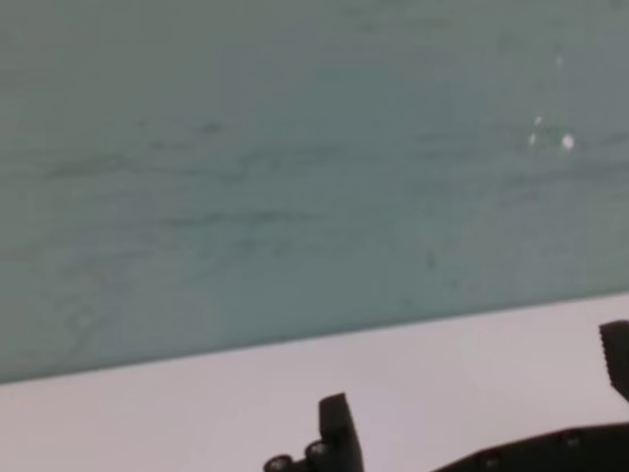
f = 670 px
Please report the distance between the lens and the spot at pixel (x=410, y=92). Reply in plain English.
That's 472 mm.

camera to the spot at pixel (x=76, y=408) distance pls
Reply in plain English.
Close to 438 mm.

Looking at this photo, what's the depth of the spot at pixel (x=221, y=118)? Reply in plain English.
Looks like 462 mm.

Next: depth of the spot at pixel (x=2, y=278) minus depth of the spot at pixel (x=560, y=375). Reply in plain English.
Roughly 62 mm.

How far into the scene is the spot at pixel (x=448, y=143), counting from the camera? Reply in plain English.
About 483 mm.

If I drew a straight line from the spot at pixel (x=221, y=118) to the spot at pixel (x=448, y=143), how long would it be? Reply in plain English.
About 160 mm, straight-line.

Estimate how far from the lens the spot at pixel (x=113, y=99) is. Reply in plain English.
About 451 mm.

